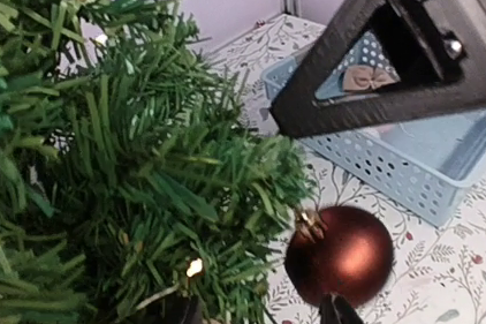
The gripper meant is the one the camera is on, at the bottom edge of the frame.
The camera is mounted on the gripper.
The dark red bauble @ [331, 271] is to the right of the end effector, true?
yes
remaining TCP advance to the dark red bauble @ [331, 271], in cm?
3.3
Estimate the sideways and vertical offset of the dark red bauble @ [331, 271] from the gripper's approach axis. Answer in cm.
right by 2.5; down by 2.1
